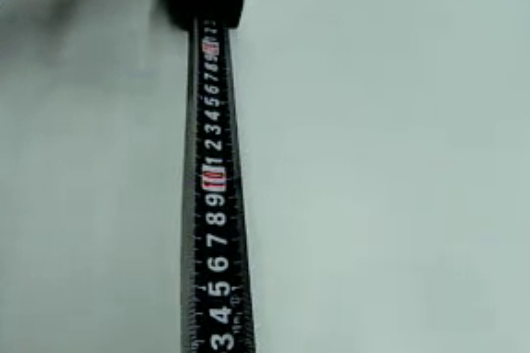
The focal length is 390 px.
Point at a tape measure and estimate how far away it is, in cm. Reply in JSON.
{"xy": [216, 278], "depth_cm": 14.9}
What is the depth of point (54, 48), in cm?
24.0
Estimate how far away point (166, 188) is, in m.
0.184
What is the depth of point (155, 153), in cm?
19.4
